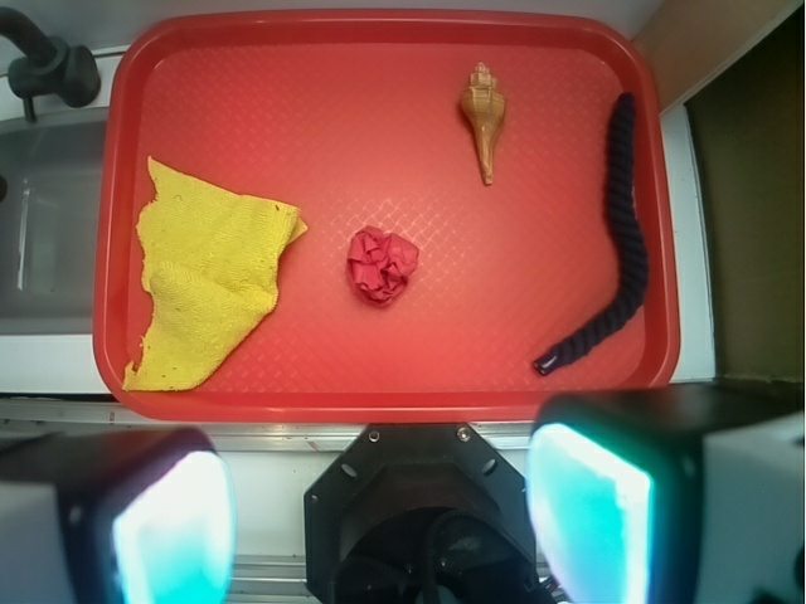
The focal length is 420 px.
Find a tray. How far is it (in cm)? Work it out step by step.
Pixel: (377, 404)
Edges: (100, 216), (669, 216)
Apparent size = 669 - 100 = 569 px
Real size ~ 40.8 cm
Distance = focal length * real size / apparent size = 420 * 40.8 / 569 = 30.1 cm
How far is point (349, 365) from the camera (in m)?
0.292
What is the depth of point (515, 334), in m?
0.296
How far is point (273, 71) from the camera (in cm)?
30.9
